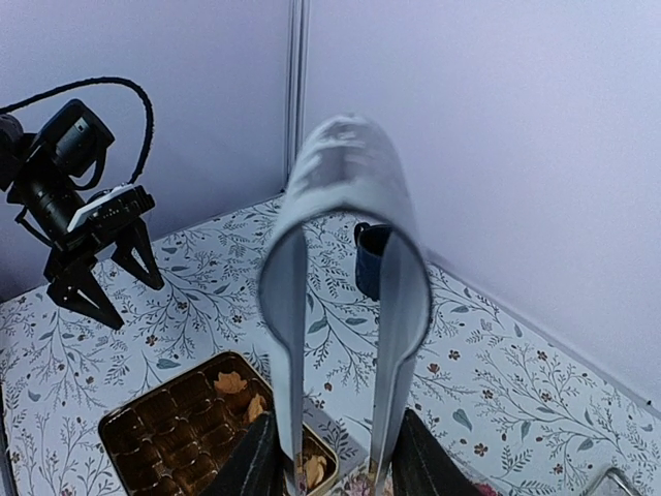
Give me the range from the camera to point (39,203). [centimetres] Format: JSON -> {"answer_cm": 27.3}
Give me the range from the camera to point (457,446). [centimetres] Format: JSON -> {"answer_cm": 33.5}
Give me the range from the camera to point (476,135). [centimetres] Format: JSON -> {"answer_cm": 48.7}
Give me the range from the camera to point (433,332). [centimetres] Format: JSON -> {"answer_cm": 48.0}
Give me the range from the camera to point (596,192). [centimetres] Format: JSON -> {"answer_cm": 37.5}
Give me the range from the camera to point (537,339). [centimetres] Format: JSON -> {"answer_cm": 46.9}
